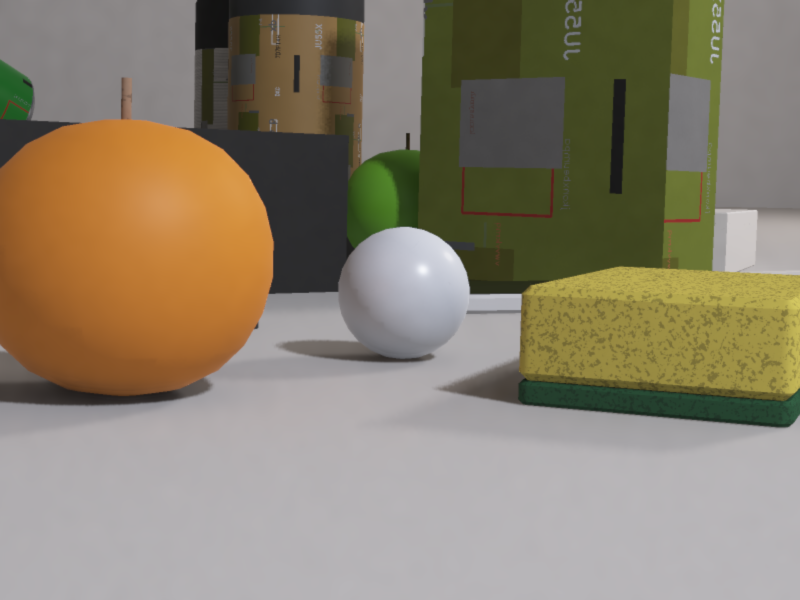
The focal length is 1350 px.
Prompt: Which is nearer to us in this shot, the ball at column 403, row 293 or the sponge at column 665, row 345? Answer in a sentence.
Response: Comparing how far the ball at column 403, row 293 and the sponge at column 665, row 345 are from the camera, the nearer is the sponge.

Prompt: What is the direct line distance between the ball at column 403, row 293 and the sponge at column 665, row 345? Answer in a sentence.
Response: Going straight from the ball at column 403, row 293 to the sponge at column 665, row 345 covers 3.8 inches.

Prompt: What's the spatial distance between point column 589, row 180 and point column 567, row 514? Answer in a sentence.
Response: The Euclidean distance from point column 589, row 180 to point column 567, row 514 measures 19.2 inches.

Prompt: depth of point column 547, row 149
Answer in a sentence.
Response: Measured from the camera, point column 547, row 149 is 27.8 inches away.

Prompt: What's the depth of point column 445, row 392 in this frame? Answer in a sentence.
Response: The distance between the lens and point column 445, row 392 is 13.6 inches.

